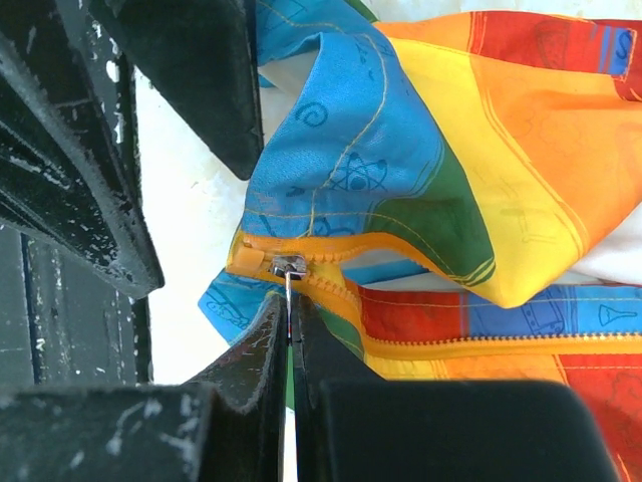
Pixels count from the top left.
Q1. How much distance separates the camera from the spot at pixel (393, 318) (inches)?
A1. 8.9

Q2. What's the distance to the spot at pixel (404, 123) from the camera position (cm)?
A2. 11.4

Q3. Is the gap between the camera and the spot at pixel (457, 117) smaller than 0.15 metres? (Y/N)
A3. N.

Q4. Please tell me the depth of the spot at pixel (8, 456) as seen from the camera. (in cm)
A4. 2.9

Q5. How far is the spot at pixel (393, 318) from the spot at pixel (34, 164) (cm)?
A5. 17.9

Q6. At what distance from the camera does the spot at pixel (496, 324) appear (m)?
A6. 0.218

